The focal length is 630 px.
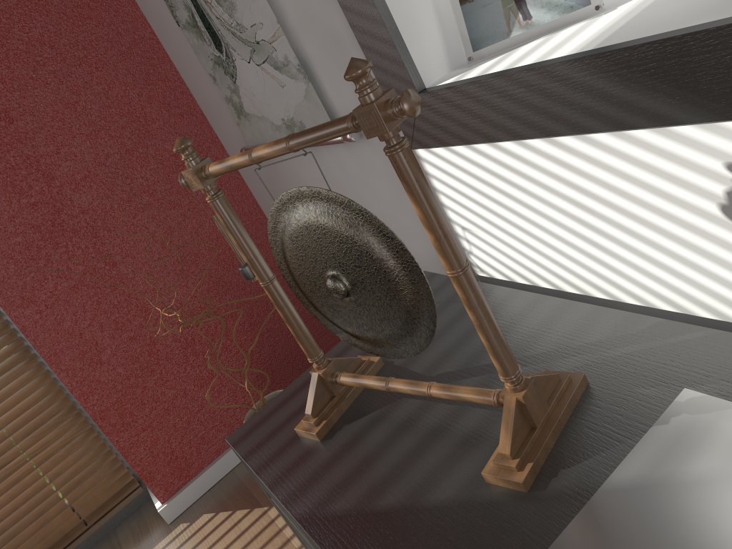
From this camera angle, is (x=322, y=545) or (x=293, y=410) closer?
(x=322, y=545)

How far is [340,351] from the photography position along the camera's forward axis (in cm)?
122

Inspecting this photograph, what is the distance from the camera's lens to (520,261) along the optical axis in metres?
1.15

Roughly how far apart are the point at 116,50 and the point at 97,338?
2.90 ft

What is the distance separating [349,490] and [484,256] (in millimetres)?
553

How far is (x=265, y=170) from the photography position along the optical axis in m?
1.92

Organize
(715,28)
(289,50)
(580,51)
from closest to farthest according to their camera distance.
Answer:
(715,28) → (580,51) → (289,50)

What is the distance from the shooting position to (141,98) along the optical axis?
1.96 m

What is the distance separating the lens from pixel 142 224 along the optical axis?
2.01m

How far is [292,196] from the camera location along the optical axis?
0.81m

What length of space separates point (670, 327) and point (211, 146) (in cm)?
162

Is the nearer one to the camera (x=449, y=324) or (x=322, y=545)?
(x=322, y=545)

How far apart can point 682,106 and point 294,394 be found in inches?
31.2

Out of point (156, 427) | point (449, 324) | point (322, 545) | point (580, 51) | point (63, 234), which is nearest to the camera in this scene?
point (580, 51)

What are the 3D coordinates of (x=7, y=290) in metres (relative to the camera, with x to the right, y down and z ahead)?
(-1.04, 0.05, 1.85)

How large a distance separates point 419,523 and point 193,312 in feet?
4.95

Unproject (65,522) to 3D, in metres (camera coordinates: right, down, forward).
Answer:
(-1.03, 0.85, 2.17)

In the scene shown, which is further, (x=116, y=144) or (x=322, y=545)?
(x=116, y=144)

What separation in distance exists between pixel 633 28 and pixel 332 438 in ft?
2.32

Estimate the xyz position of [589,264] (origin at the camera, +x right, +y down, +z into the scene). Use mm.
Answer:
(354, -15, 1005)

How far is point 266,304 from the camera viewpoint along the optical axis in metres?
2.25

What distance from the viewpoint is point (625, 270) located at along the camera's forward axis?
95 centimetres

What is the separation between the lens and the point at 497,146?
3.28 feet
